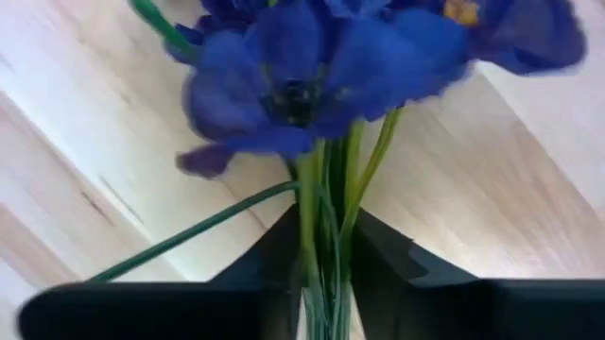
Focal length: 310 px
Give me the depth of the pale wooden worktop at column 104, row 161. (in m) 0.124
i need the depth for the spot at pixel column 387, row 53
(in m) 0.074
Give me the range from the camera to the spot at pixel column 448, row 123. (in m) 0.094
